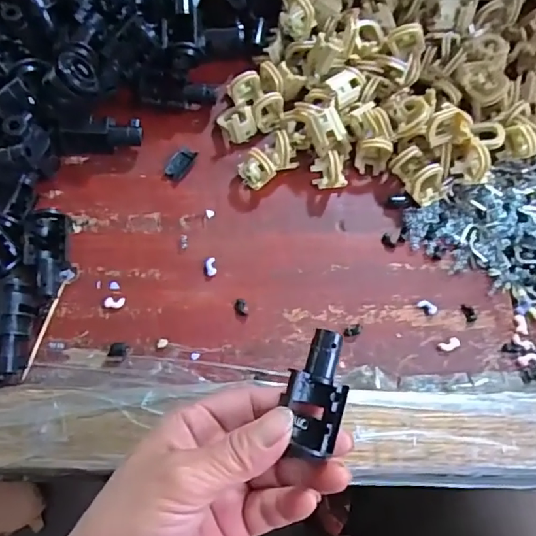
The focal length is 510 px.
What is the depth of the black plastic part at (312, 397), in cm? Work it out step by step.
Edges: (331, 330), (299, 456)
True size ≈ 5.6 cm
Apparent size = √((331 - 299)² + (456 - 330)²) = 130 px
Depth = focal length · true size / apparent size = 510 · 5.6 / 130 = 22.0 cm
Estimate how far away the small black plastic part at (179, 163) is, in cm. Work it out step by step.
Edges: (188, 149), (170, 179)
True size ≈ 2.4 cm
Apparent size = √((188 - 170)² + (179 - 149)²) = 35 px
Depth = focal length · true size / apparent size = 510 · 2.4 / 35 = 35.0 cm
